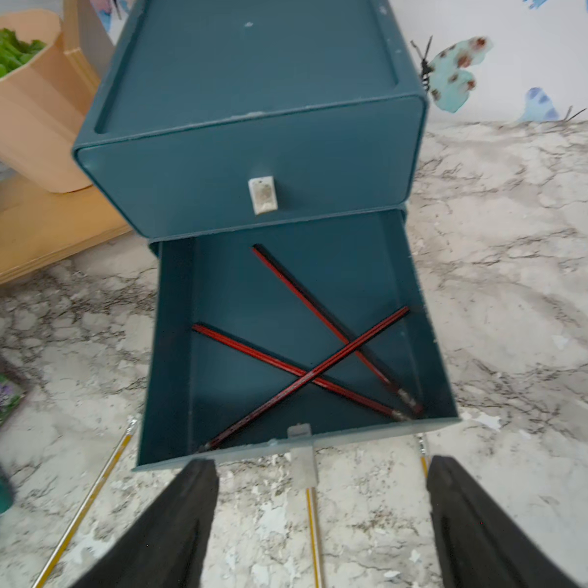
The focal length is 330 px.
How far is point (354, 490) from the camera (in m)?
0.282
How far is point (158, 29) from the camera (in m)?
0.229
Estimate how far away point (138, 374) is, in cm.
35.2
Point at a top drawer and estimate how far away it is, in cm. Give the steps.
Pixel: (242, 90)
Edges: (85, 120), (423, 120)
Apparent size = 423 − 85 = 338 px
Real size ≈ 18.1 cm
Depth = focal length × real size ÷ apparent size = 330 × 18.1 ÷ 338 = 17.7 cm
